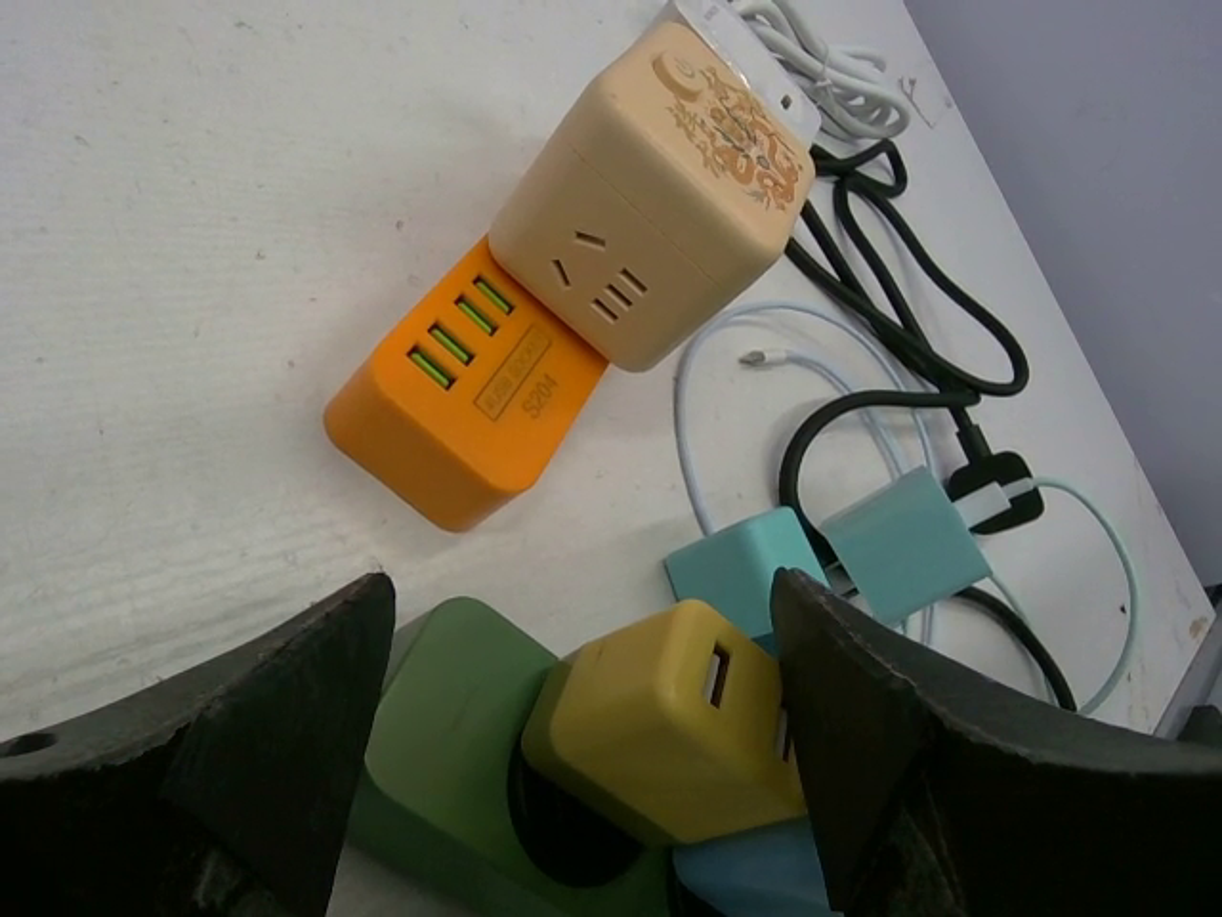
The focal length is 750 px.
A box must be placed so both the yellow cube-shaped plastic plug and the green plastic power strip are to its left in the image. Which one should it sit just beside, the yellow cube-shaped plastic plug or the green plastic power strip?
The yellow cube-shaped plastic plug.

An arm moving in from the image's left side grabs the first object it reaches horizontally. Which is it, the yellow cube-shaped plastic plug or the green plastic power strip?
The green plastic power strip.

